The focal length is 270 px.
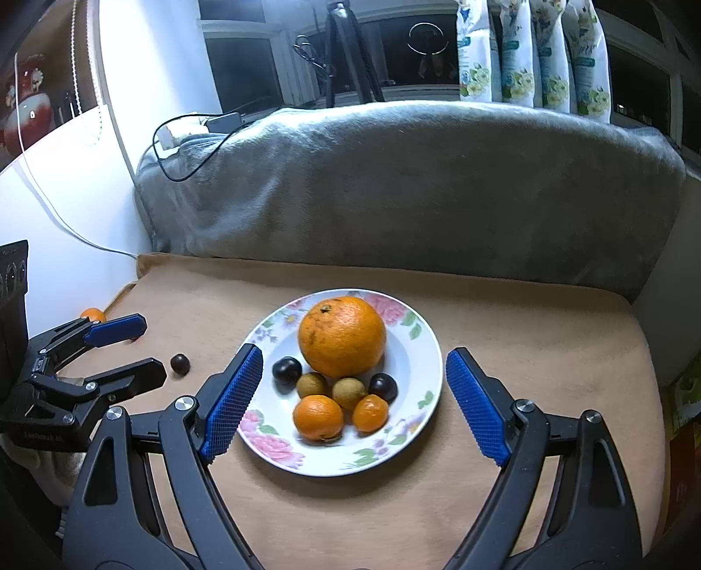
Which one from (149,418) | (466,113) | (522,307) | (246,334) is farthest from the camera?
(246,334)

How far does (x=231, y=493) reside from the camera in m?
0.148

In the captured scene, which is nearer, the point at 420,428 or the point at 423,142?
the point at 420,428

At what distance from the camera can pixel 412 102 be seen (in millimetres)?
202

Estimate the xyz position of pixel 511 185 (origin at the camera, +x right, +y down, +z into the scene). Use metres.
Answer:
(0.139, -0.080, 0.197)

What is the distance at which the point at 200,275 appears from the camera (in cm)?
39.8

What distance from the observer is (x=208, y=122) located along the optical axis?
1.115ft

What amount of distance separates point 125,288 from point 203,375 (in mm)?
359

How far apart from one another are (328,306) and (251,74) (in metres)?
0.961

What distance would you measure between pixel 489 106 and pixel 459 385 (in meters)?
0.217

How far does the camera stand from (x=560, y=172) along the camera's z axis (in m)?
0.168

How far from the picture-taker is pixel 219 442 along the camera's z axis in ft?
0.212

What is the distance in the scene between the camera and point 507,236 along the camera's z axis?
231mm

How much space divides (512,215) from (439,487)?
234 millimetres

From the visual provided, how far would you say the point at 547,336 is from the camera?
0.667 ft

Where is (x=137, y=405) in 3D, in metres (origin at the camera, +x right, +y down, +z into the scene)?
(-0.258, 0.154, 0.219)

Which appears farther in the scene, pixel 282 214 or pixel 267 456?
pixel 282 214

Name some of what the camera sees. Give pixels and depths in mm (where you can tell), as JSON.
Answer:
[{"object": "floral plate", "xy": [416, 373], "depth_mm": 199}, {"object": "dark fruit", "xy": [180, 364], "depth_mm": 249}, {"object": "orange fruit", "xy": [93, 315]}]
